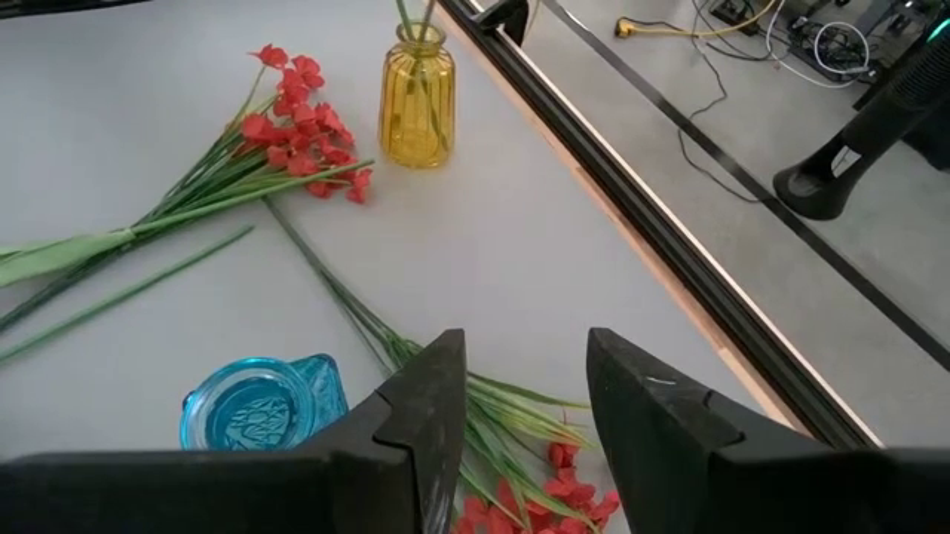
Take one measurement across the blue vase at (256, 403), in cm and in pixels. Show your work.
Actual size: about 6.8 cm
Edges: (182, 408), (345, 398)
Apparent size = sqrt((345 - 182)^2 + (408 - 398)^2) = 163 px
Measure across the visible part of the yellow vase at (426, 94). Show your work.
Actual size: about 5.8 cm
Edges: (382, 94), (453, 95)
Apparent size = sqrt((453 - 382)^2 + (95 - 94)^2) = 71 px
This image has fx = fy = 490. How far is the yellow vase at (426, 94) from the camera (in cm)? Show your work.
Distance = focal length * actual size / apparent size = 490 * 5.8 / 71 = 40.0 cm
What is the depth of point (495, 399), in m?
0.30
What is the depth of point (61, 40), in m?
0.45
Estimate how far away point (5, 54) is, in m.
0.43
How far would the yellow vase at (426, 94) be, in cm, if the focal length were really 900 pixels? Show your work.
Distance = focal length * actual size / apparent size = 900 * 5.8 / 71 = 73.5 cm
